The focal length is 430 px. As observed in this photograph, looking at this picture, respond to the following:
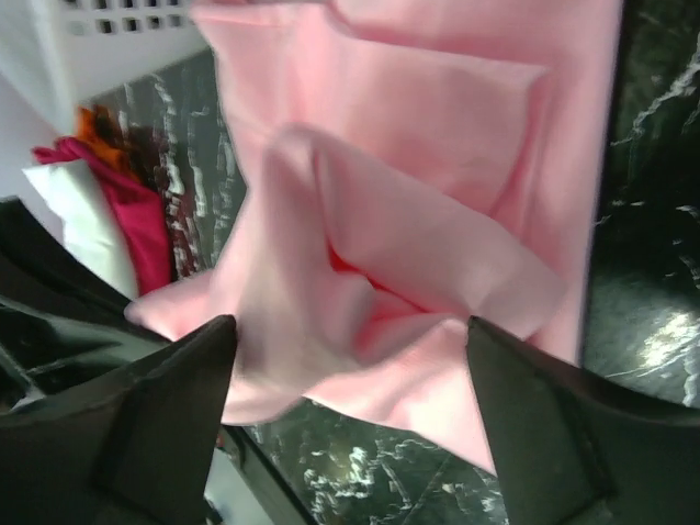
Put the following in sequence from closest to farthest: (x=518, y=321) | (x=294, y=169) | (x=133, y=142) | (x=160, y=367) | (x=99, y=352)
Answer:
(x=160, y=367)
(x=294, y=169)
(x=518, y=321)
(x=99, y=352)
(x=133, y=142)

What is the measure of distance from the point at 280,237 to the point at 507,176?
85 mm

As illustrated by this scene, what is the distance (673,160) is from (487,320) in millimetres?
72

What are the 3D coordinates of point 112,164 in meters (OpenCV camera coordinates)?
(-0.280, -0.116, 0.506)

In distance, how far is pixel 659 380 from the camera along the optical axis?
0.482 ft

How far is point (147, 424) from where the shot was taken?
8.5 centimetres

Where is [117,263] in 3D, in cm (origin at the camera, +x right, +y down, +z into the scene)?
(-27.2, 0.1, 50.3)

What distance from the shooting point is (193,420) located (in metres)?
0.109

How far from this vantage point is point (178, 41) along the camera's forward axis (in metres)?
0.252

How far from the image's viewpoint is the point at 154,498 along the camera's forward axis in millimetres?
88

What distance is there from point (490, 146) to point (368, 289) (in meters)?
0.068

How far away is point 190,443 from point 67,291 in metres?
0.167

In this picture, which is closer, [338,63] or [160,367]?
[160,367]

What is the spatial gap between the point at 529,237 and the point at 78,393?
0.489ft

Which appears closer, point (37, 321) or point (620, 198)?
point (620, 198)

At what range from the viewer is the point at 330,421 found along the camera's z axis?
1.166 ft

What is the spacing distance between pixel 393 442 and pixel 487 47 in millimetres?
245

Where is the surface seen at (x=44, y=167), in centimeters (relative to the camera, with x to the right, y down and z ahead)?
(-35.2, -10.9, 49.4)

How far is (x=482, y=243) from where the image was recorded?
0.141 m

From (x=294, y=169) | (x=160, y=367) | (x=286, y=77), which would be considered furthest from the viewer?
(x=286, y=77)

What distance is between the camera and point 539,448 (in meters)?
0.090

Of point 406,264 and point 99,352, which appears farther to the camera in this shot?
point 99,352

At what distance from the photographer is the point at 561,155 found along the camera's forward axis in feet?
0.467
